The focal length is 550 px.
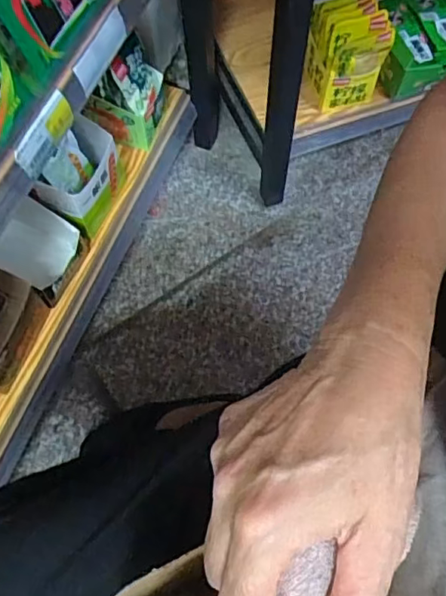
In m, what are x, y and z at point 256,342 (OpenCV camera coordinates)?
(0.051, 0.065, 0.815)

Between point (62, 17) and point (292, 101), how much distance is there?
0.363 meters

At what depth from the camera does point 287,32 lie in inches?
26.00

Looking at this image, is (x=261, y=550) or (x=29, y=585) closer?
(x=261, y=550)

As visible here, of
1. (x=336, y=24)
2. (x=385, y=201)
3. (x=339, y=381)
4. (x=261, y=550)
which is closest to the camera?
(x=261, y=550)

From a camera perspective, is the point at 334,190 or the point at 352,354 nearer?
the point at 352,354

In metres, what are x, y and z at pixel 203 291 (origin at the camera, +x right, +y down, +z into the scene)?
(-0.029, -0.010, 0.848)

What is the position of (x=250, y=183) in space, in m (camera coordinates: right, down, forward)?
(0.047, -0.195, 0.934)

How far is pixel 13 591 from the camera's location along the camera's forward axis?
1.083ft

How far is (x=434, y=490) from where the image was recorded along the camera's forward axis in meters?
0.279

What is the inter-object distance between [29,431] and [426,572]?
24.65 inches

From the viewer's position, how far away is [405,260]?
261 mm

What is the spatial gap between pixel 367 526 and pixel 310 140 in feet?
2.377

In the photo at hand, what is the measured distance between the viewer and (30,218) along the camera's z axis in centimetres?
78.7

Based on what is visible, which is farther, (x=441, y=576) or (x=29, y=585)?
(x=29, y=585)

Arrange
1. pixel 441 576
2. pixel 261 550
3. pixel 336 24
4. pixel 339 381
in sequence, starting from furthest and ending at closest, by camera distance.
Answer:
1. pixel 336 24
2. pixel 441 576
3. pixel 339 381
4. pixel 261 550

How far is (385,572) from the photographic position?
207 millimetres

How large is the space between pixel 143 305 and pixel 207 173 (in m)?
0.260

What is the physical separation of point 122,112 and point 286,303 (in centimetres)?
35.8

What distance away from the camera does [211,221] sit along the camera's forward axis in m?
0.902

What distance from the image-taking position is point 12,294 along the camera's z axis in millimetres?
728

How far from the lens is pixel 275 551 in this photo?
0.202m

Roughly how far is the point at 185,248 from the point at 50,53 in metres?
0.424
